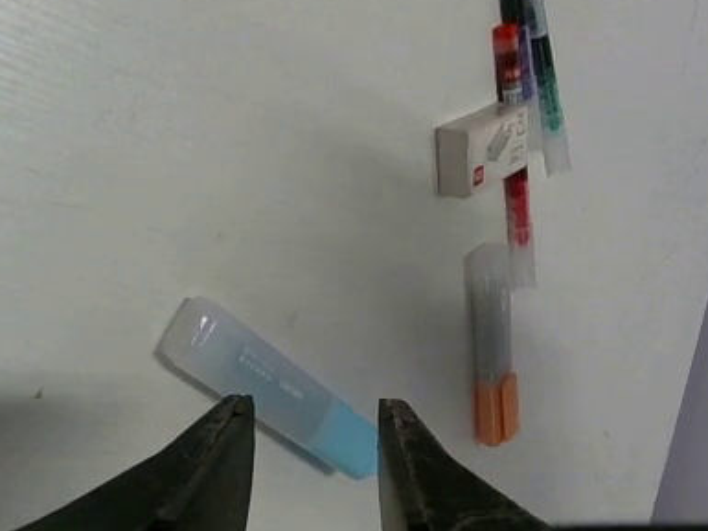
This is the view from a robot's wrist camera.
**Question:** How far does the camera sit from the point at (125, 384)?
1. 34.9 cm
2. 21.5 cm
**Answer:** 2. 21.5 cm

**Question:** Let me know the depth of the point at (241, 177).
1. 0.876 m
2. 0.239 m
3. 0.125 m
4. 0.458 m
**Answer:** 2. 0.239 m

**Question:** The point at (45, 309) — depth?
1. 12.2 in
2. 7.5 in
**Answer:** 2. 7.5 in

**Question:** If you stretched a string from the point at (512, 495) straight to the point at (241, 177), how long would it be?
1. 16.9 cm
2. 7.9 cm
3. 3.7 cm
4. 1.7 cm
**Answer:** 1. 16.9 cm

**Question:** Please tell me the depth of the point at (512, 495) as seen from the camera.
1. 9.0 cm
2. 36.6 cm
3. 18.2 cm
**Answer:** 1. 9.0 cm

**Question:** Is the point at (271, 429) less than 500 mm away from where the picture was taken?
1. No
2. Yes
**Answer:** 2. Yes

